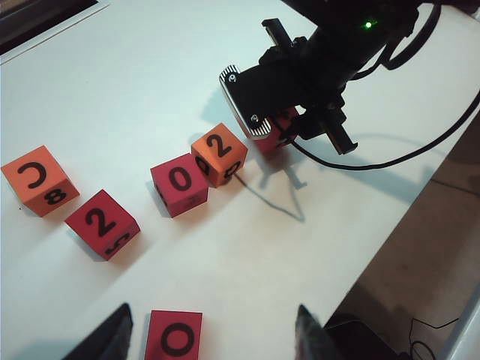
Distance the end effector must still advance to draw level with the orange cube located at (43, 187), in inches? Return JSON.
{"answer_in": 9.9}
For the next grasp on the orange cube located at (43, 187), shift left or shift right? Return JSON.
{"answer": "left"}
